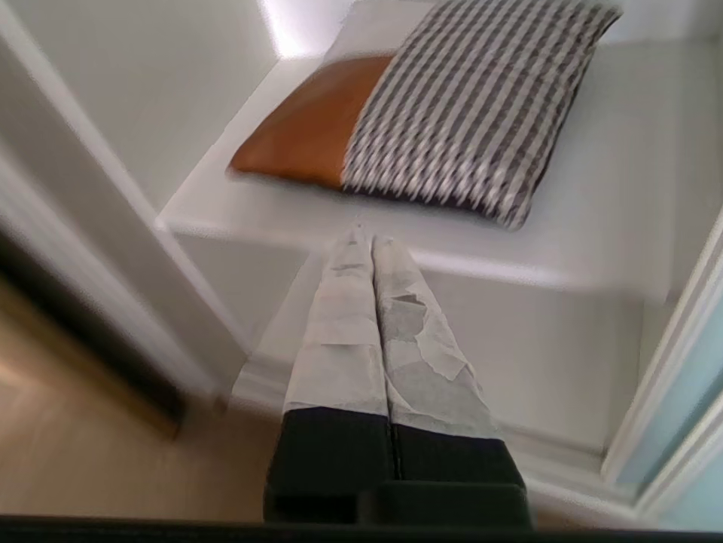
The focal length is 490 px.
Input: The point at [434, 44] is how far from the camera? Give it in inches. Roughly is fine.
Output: 27 in
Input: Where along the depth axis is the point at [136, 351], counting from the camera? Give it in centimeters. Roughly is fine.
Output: 101 cm
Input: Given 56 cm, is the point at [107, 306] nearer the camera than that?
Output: no
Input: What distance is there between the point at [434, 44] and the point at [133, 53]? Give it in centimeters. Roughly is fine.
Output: 43 cm
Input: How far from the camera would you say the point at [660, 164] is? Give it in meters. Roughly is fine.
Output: 0.64 m
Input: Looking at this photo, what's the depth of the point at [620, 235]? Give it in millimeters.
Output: 578 mm
